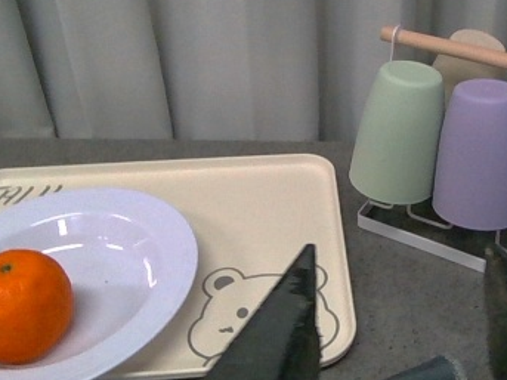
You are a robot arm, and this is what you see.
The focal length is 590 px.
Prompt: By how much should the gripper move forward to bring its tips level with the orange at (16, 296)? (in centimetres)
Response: To be level with the orange at (16, 296), the gripper must still advance 20.9 cm.

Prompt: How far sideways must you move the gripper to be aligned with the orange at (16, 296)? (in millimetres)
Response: Lining my fingers up with the orange at (16, 296) takes a sideways move of 228 mm left.

